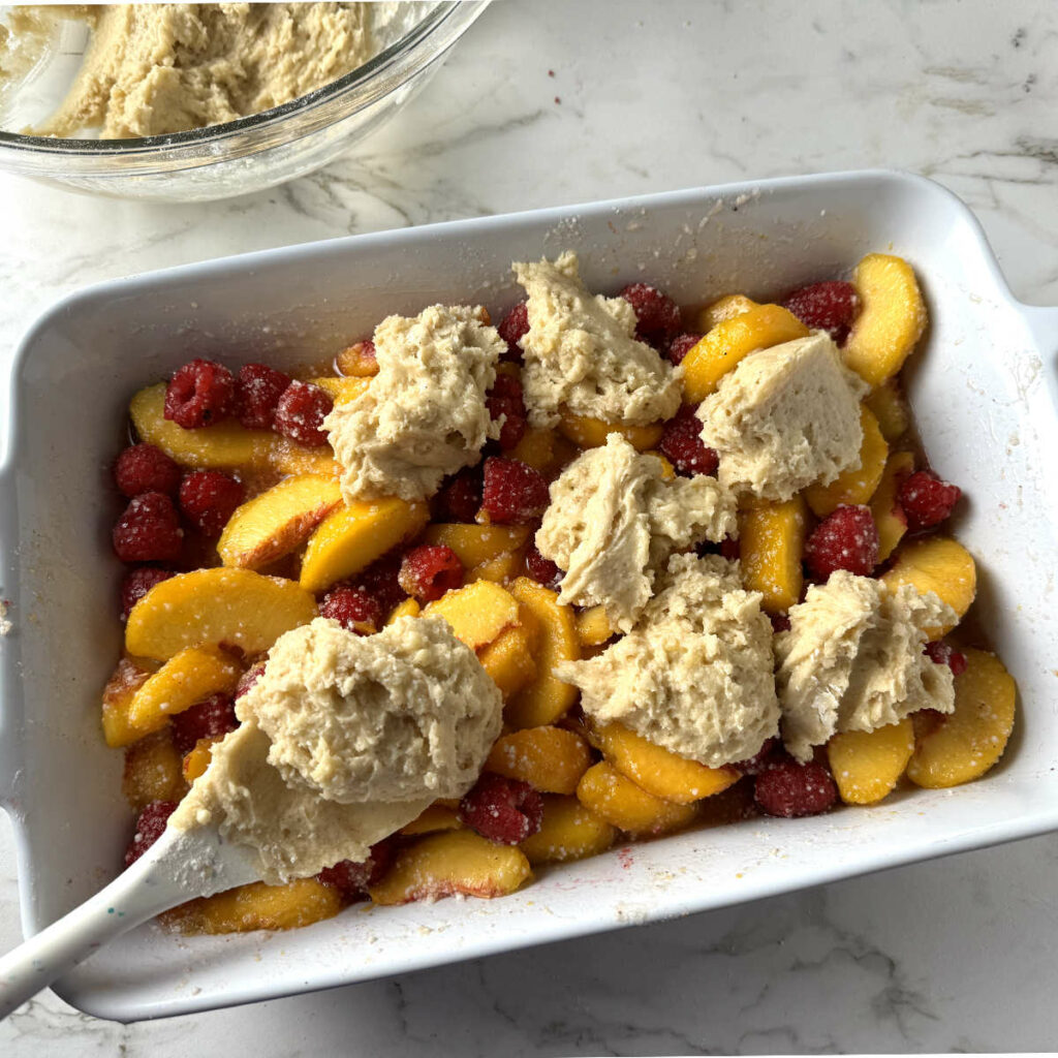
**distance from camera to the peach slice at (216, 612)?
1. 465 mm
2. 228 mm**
1.

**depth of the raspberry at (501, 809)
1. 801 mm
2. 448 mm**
2.

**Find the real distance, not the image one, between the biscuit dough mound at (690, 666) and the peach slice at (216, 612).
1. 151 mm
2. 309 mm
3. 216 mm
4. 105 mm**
1.

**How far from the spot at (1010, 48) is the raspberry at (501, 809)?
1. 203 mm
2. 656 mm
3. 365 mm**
3.

